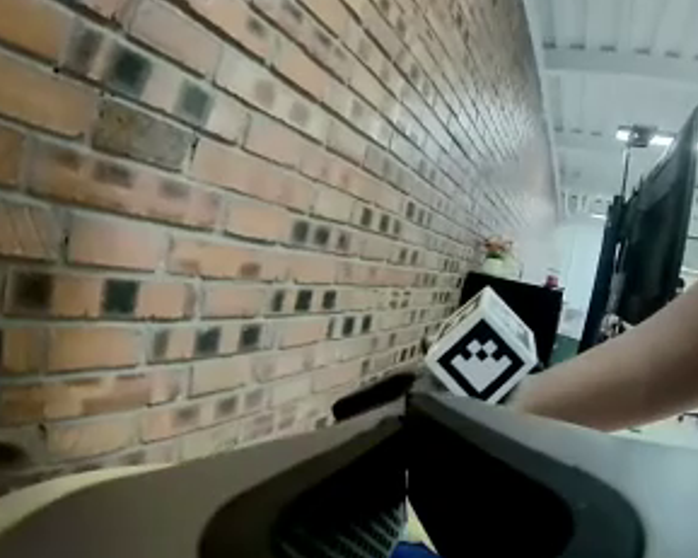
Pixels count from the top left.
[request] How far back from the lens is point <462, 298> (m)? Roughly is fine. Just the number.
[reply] 1.63
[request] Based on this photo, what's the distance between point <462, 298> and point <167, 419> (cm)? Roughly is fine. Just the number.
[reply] 137
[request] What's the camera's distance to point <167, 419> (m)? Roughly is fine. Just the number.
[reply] 0.50
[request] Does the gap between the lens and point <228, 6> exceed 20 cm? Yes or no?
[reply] yes
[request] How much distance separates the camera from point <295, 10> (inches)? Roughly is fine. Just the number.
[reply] 19
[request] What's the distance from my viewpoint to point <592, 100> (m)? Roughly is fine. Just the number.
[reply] 3.11
